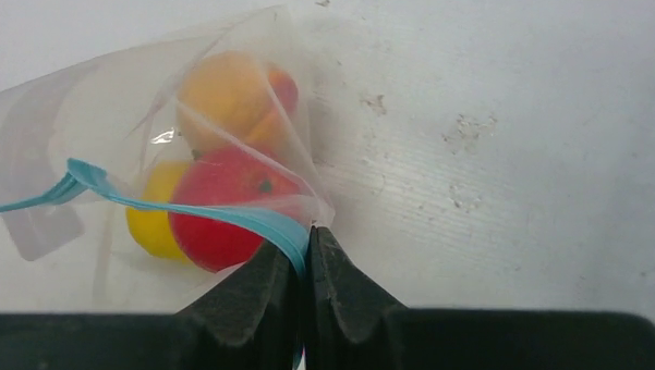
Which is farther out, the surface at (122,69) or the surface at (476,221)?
Of the surface at (122,69) and the surface at (476,221), the camera is farther from the surface at (122,69).
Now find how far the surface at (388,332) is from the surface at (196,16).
A straight line from the surface at (196,16) to the surface at (388,332) would be 414mm long.
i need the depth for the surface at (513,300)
From the lens, the surface at (513,300) is about 310mm away.
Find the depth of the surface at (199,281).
In camera coordinates, the surface at (199,281) has a depth of 364mm.
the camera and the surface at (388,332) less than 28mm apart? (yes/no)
No
